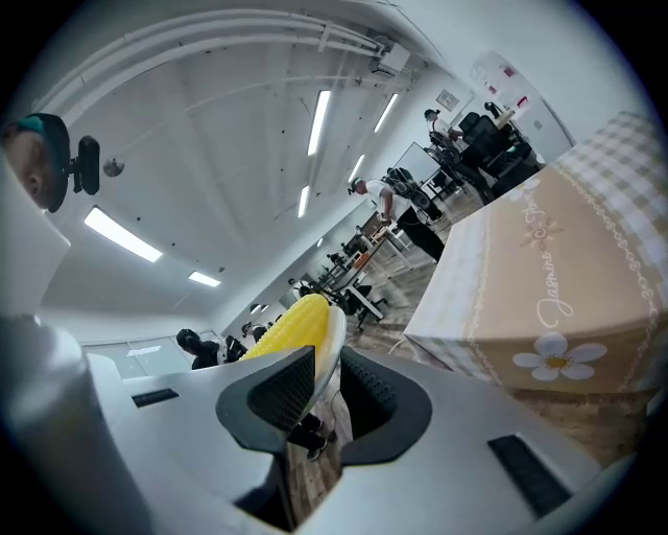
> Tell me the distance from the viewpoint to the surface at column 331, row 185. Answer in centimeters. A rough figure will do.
Roughly 552 cm.
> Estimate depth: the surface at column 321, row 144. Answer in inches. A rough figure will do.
Roughly 137 in.
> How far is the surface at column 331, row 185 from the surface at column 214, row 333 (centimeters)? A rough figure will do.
Roughly 636 cm.
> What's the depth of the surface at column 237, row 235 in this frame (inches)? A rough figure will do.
Roughly 159 in.
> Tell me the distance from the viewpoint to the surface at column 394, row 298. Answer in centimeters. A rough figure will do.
Roughly 236 cm.
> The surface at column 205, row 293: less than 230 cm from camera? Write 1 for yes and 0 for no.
0
